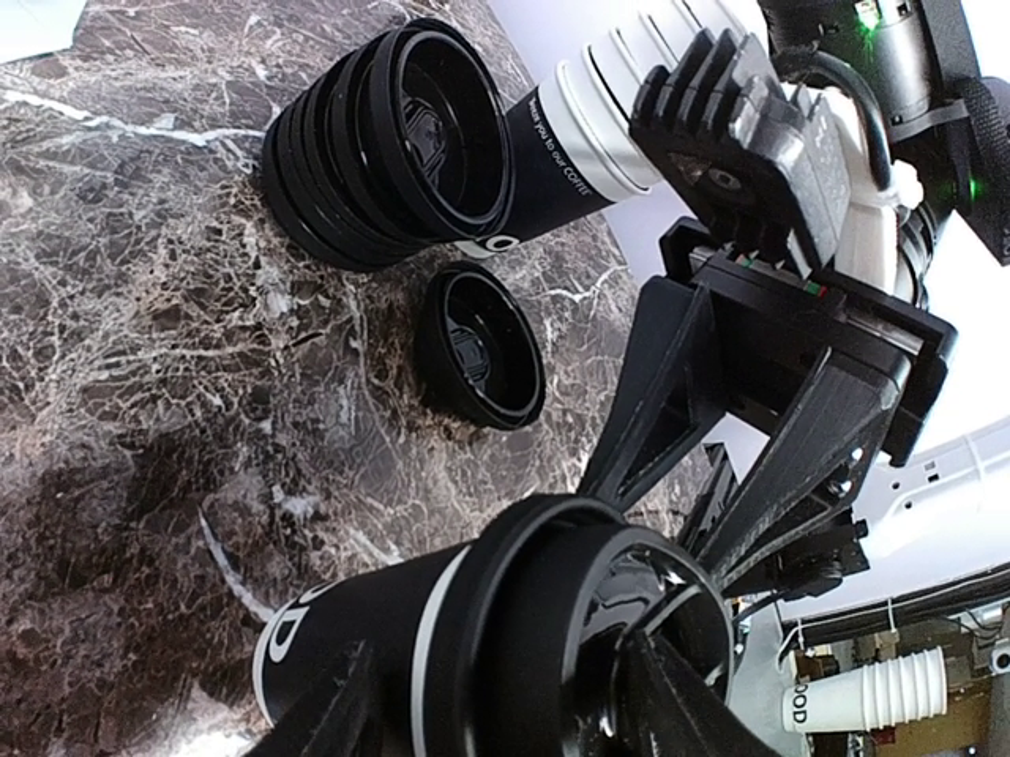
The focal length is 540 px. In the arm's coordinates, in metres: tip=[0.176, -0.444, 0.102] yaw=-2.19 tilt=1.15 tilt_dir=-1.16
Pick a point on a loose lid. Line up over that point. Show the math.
Loose lid: at (486, 346)
Going straight down, the gripper lands at: (504, 667)
Error right in the image ≈ 0.105 m (measured in the arm's xy plane; from this camera angle, the point appears left of the landing spot)
Error up in the image ≈ 0.159 m
Image right, in the arm's axes = (cos(yaw), sin(yaw)) = (cos(-2.19), sin(-2.19)) = (-0.580, -0.814)
Image up, in the arm's axes = (-sin(yaw), cos(yaw)) = (0.814, -0.580)
Move = error right · image right + error up · image up = 0.105 · (-0.580, -0.814) + 0.159 · (0.814, -0.580) = (0.069, -0.178) m
Target = tip + move = (0.176, -0.444) + (0.069, -0.178) = (0.245, -0.622) m
Length of the move = √(0.069² + (-0.178)²) = 0.191 m
Lined up before moving (within 0.02 m)? 0.191 ≥ 0.02, so no
